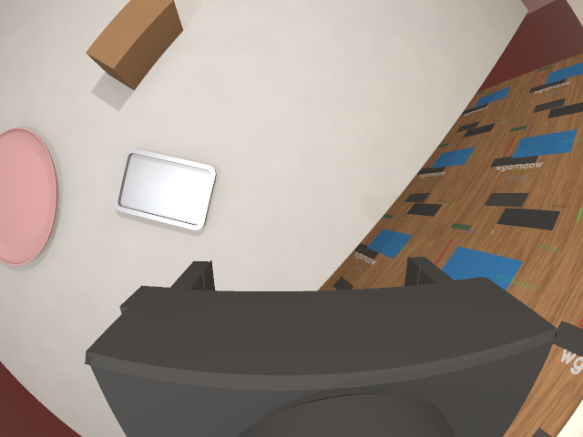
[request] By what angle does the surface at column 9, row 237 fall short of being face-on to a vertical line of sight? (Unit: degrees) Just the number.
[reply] 0
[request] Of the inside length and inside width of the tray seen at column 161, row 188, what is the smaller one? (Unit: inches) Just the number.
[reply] 3.3
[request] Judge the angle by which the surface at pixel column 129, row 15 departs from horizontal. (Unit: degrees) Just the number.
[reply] 0
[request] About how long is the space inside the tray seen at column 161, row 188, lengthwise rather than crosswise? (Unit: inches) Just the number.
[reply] 5.4
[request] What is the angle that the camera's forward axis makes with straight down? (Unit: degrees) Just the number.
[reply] 10
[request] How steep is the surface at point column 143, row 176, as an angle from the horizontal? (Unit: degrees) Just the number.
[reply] 0
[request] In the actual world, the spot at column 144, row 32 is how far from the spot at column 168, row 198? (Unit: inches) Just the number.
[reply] 10.0
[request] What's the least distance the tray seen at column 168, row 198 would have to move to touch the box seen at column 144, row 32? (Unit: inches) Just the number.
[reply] 4.0
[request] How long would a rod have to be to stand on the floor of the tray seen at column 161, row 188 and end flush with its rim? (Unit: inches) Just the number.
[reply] 0.4
